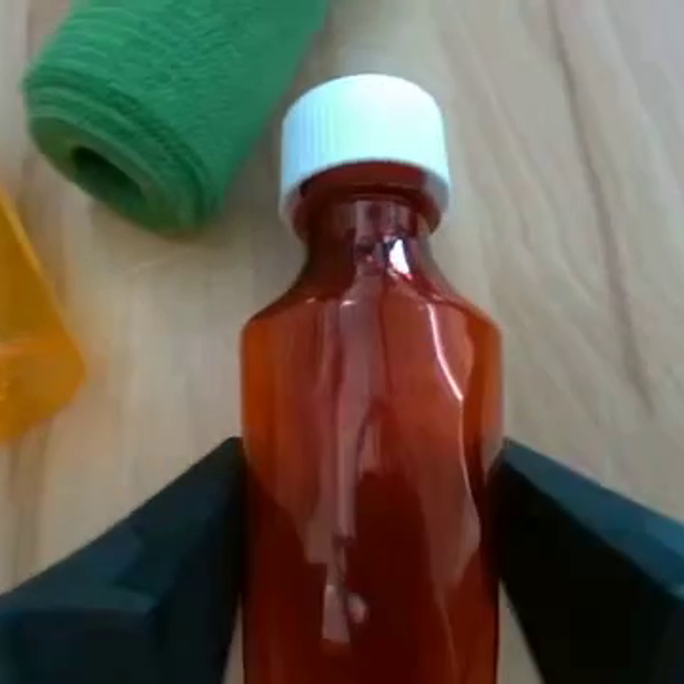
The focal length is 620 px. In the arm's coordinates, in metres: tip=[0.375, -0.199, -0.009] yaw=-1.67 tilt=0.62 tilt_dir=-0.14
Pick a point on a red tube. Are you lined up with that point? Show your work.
Red tube: at (367, 437)
Going straight down, the gripper lands at: (358, 454)
Error right in the image ≈ -0.002 m
Error up in the image ≈ -0.001 m
Image right, in the arm's axes = (cos(yaw), sin(yaw)) = (cos(-1.67), sin(-1.67)) = (-0.099, -0.995)
Image up, in the arm's axes = (-sin(yaw), cos(yaw)) = (0.995, -0.099)
Move = error right · image right + error up · image up = -0.002 · (-0.099, -0.995) + (-0.001) · (0.995, -0.099) = (-0.001, 0.002) m
Target = tip + move = (0.375, -0.199) + (-0.001, 0.002) = (0.374, -0.197) m
Length of the move = √((-0.001)² + 0.002²) = 0.002 m
Lined up (within 0.02 m)? 0.002 < 0.02, so yes
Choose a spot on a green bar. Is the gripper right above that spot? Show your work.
Green bar: at (164, 95)
Going straight down, the gripper lands at: (358, 454)
Error right in the image ≈ -0.035 m
Error up in the image ≈ 0.060 m
Image right, in the arm's axes = (cos(yaw), sin(yaw)) = (cos(-1.67), sin(-1.67)) = (-0.099, -0.995)
Image up, in the arm's axes = (-sin(yaw), cos(yaw)) = (0.995, -0.099)
Move = error right · image right + error up · image up = -0.035 · (-0.099, -0.995) + 0.060 · (0.995, -0.099) = (0.063, 0.029) m
Target = tip + move = (0.375, -0.199) + (0.063, 0.029) = (0.438, -0.170) m
Length of the move = √(0.063² + 0.029²) = 0.069 m
Lined up (within 0.02 m)? 0.069 ≥ 0.02, so no
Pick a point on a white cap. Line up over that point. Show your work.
White cap: at (365, 139)
Going straight down, the gripper lands at: (358, 454)
Error right in the image ≈ -0.001 m
Error up in the image ≈ 0.044 m
Image right, in the arm's axes = (cos(yaw), sin(yaw)) = (cos(-1.67), sin(-1.67)) = (-0.099, -0.995)
Image up, in the arm's axes = (-sin(yaw), cos(yaw)) = (0.995, -0.099)
Move = error right · image right + error up · image up = -0.001 · (-0.099, -0.995) + 0.044 · (0.995, -0.099) = (0.044, -0.003) m
Target = tip + move = (0.375, -0.199) + (0.044, -0.003) = (0.419, -0.202) m
Length of the move = √(0.044² + (-0.003)²) = 0.044 m
Lined up before moving (within 0.02 m)? 0.044 ≥ 0.02, so no
